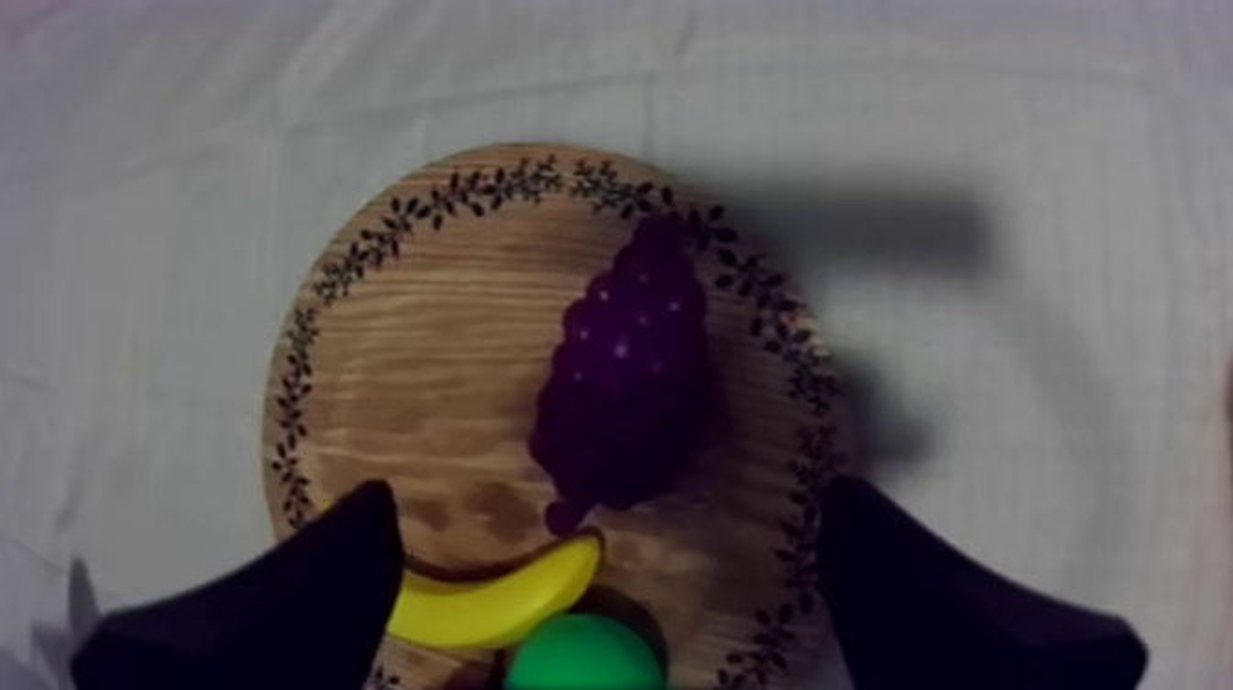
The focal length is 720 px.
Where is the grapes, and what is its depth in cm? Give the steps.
Position in the image: (624, 377)
Edges: (603, 506), (664, 216)
Apparent size = √((664 - 603)² + (506 - 216)²) = 296 px
True size ≈ 11.3 cm
Depth = focal length × true size / apparent size = 720 × 11.3 / 296 = 27.5 cm
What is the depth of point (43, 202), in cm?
45.3
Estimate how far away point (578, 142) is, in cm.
31.9
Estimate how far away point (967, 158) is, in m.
0.27
